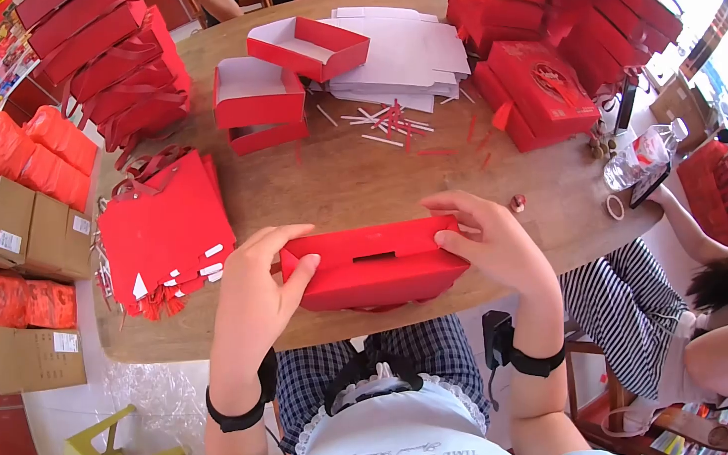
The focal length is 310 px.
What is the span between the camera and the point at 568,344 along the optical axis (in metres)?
0.92

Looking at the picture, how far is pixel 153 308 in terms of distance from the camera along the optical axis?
385 millimetres

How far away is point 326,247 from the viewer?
281mm

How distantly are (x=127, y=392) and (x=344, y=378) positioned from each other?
118.1 centimetres

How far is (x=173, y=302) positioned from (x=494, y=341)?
1.477 ft

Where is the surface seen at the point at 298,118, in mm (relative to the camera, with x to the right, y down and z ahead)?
(-93, -162, 422)

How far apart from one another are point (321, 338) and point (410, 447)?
21.0 centimetres

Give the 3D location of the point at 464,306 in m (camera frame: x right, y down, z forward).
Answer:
(0.140, 0.106, 0.396)

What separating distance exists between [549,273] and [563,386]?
0.527 feet

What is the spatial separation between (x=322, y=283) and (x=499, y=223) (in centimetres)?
16.9

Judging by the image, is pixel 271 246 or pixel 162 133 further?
pixel 162 133

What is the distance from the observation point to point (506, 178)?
46.8 cm

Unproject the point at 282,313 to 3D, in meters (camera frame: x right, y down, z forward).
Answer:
(-0.064, 0.067, 0.226)

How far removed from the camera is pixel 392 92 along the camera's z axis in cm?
49.8

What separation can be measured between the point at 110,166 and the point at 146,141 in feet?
0.40

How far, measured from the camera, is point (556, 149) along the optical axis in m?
0.49

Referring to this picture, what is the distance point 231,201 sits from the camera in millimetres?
442

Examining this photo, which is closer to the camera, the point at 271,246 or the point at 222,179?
the point at 271,246

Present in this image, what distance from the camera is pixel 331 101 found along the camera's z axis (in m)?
0.50

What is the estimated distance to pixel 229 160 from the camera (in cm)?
46.5
